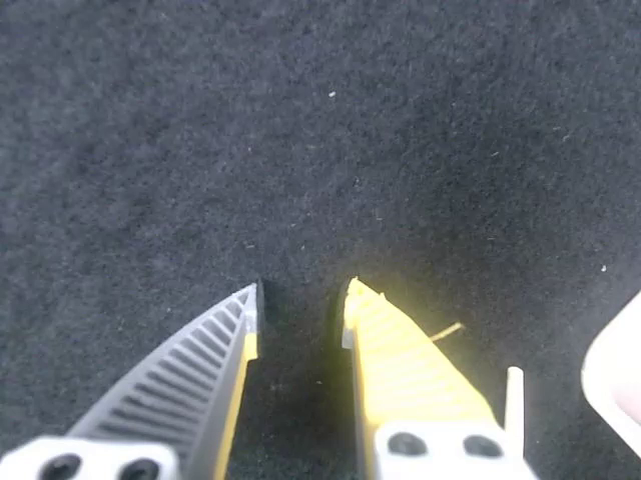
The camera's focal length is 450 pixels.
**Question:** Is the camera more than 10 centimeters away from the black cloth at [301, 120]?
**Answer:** Yes.

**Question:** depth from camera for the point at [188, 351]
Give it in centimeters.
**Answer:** 9.0 centimeters.

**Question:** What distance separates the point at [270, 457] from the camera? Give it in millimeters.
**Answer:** 144 millimeters.

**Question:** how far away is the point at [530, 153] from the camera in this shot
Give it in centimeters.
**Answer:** 13.7 centimeters.

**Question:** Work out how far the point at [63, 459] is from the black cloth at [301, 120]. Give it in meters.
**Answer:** 0.098 meters.

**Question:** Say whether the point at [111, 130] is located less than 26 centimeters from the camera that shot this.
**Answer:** Yes.

